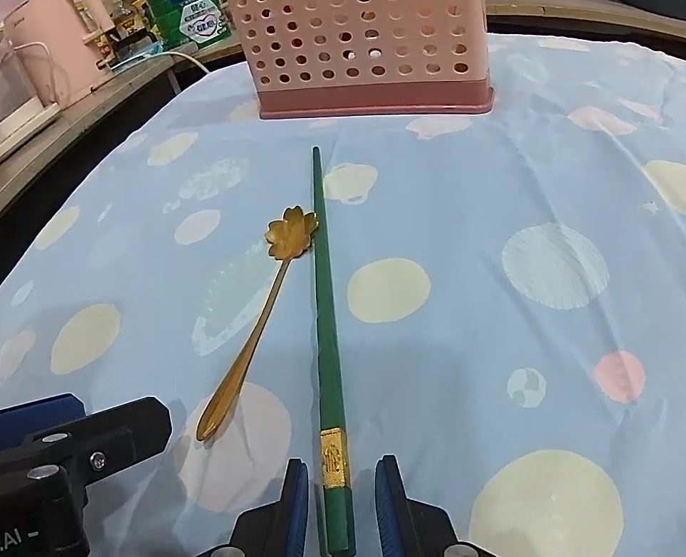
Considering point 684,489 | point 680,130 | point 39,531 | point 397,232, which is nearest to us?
point 39,531

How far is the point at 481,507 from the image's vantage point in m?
0.106

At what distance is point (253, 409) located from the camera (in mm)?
147

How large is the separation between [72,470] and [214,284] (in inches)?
4.96

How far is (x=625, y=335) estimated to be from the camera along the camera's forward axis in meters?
0.134

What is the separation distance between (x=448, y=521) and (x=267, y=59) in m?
0.329

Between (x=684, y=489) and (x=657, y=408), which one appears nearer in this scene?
(x=684, y=489)

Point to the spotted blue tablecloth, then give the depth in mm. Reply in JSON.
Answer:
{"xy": [585, 328], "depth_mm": 140}

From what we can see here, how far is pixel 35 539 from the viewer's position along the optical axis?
5.6 cm

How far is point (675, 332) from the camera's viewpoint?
0.129 meters

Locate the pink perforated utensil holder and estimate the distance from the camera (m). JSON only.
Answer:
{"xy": [357, 21], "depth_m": 0.264}

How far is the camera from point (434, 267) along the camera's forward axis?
177mm

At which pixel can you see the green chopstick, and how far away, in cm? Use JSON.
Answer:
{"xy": [324, 341], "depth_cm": 15.8}

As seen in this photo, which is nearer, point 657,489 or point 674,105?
point 657,489

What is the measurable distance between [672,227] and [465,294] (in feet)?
0.372

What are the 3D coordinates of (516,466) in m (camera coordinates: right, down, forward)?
(0.051, 0.053, 0.112)

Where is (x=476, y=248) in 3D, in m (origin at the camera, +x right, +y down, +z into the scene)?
(0.056, -0.014, 0.180)

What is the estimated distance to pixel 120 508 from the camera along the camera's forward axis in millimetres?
128

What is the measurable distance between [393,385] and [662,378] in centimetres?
9.5

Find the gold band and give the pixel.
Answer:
[332,467]

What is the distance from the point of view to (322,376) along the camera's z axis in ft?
0.482
